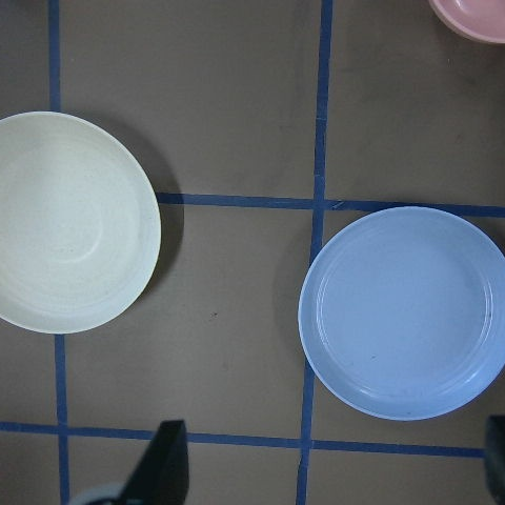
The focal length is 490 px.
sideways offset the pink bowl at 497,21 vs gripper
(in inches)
right 6.2 inches
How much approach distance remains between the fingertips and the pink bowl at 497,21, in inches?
~11.1 inches
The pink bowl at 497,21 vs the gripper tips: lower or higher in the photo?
higher
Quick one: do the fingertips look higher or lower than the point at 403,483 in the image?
higher
